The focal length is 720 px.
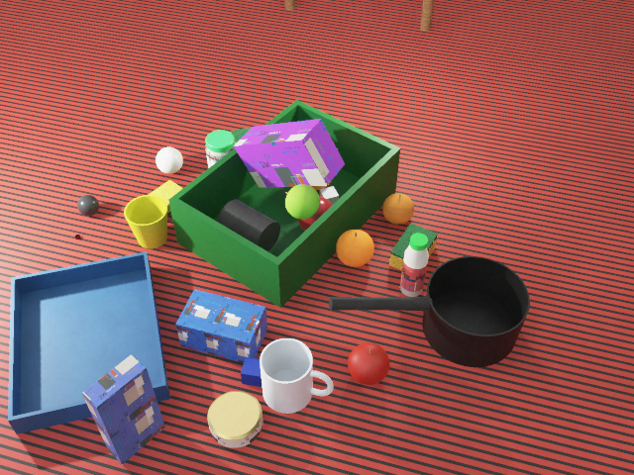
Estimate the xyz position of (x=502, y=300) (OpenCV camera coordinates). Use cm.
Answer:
(33.4, 11.3, 129.2)

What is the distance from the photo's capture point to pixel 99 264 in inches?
51.88

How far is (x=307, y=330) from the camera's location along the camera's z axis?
49.95 inches

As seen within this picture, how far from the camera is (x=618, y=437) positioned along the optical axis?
1131 mm

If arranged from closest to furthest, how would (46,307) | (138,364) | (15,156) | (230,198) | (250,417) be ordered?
1. (138,364)
2. (250,417)
3. (46,307)
4. (230,198)
5. (15,156)

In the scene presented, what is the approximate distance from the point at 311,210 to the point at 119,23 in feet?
3.198

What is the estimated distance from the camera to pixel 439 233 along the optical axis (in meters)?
1.427

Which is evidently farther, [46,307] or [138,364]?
[46,307]

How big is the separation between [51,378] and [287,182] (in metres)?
0.546

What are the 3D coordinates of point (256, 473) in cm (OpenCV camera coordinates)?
(-9.2, 35.8, 109.0)

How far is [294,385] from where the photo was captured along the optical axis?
110.0 cm

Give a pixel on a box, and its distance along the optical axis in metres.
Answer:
(125, 409), 1.025 metres

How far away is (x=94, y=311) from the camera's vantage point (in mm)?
1292

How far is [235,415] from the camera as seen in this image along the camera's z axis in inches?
44.00

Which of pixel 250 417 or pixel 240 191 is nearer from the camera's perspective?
pixel 250 417

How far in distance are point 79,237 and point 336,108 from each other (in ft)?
2.165

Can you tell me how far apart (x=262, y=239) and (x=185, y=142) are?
412 mm

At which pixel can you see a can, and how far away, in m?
(235,419), 1.113 m

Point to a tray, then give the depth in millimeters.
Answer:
(79, 336), 1254 millimeters

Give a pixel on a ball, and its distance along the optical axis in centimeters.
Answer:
(88, 205), 142.7 centimeters

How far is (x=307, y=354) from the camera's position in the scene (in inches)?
44.94
